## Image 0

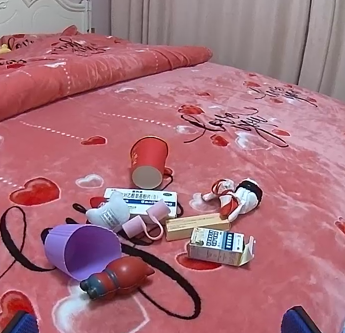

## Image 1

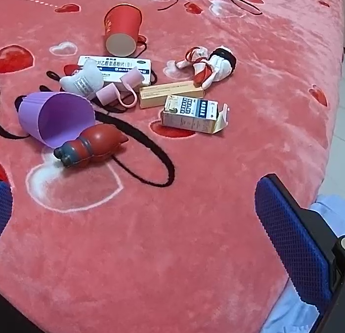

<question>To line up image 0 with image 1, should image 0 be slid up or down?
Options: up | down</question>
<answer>up</answer>
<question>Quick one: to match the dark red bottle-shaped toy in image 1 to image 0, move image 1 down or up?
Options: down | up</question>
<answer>down</answer>
